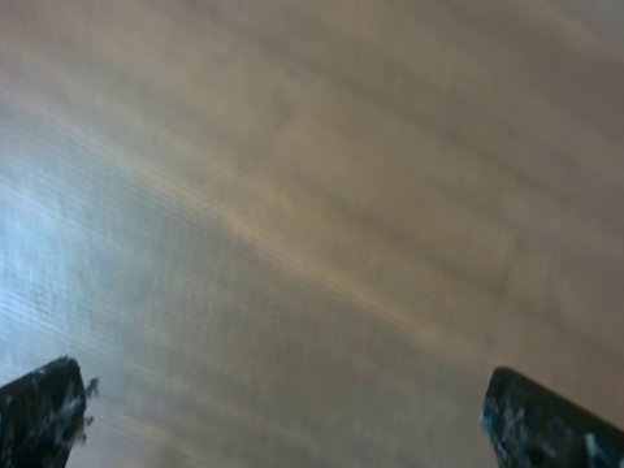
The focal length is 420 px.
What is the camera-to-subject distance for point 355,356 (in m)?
0.210

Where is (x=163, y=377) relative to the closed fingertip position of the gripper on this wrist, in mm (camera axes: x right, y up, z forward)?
(-58, -28, 83)

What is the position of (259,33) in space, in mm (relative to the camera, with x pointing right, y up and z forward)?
(-36, 135, 282)

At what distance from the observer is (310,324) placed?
0.686 ft

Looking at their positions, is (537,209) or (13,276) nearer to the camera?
(13,276)

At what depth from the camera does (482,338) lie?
9.37 inches

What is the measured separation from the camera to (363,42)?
0.312 meters

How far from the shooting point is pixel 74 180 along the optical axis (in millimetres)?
200

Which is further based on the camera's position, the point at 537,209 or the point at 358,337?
the point at 537,209

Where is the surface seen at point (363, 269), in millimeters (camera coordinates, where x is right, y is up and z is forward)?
(28, -19, 232)

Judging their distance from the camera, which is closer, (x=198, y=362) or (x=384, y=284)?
(x=198, y=362)

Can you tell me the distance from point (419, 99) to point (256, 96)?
0.120m

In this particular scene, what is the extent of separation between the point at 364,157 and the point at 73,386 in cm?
21.2

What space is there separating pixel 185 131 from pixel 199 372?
12.9 centimetres

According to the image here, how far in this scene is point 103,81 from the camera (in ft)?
0.749

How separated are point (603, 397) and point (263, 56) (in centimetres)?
29.1

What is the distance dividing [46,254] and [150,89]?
11.0 centimetres

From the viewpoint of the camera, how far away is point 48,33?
230 millimetres

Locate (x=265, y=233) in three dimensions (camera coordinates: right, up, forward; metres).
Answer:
(-0.025, 0.000, 0.222)

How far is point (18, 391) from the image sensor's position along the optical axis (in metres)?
0.071

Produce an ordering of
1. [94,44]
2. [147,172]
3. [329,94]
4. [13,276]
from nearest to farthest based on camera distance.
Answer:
[13,276], [147,172], [94,44], [329,94]

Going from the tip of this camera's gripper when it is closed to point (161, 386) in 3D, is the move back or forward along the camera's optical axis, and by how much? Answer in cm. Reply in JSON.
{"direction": "forward", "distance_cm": 8.2}

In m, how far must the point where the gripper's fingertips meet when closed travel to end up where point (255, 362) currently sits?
0.103

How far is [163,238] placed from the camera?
203 mm

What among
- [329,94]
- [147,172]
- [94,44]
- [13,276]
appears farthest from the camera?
[329,94]

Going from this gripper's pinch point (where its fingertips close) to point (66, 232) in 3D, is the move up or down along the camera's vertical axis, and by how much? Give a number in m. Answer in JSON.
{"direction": "up", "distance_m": 0.035}

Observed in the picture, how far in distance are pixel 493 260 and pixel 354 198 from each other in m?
0.095
